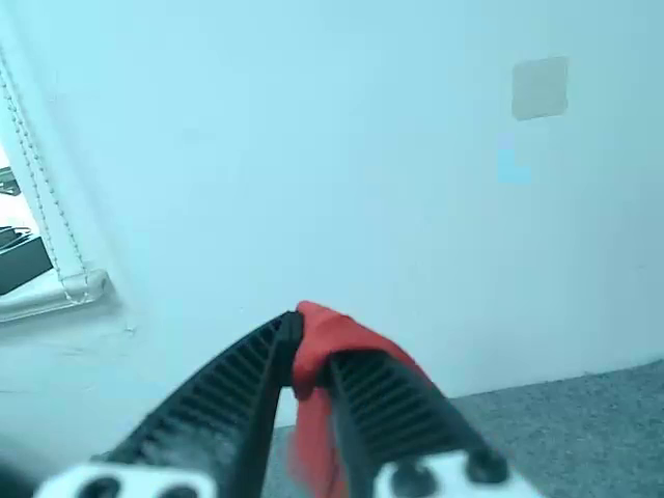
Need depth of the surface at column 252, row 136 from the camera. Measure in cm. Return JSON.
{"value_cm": 53.6}
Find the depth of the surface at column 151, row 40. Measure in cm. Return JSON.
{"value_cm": 50.6}
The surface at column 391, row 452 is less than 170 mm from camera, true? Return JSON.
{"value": true}
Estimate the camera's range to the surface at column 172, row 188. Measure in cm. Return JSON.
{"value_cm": 56.0}
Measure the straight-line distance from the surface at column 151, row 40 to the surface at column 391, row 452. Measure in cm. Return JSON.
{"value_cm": 53.6}
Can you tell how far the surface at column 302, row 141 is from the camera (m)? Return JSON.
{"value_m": 0.537}
